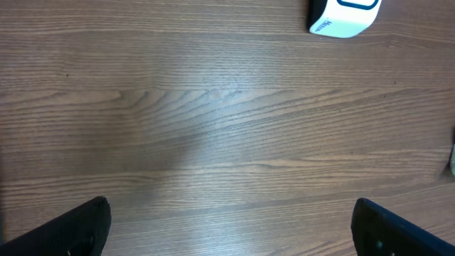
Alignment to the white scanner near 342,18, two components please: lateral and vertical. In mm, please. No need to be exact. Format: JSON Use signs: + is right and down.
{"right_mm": 172, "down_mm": -70}
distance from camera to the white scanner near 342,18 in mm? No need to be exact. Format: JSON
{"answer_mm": 346}
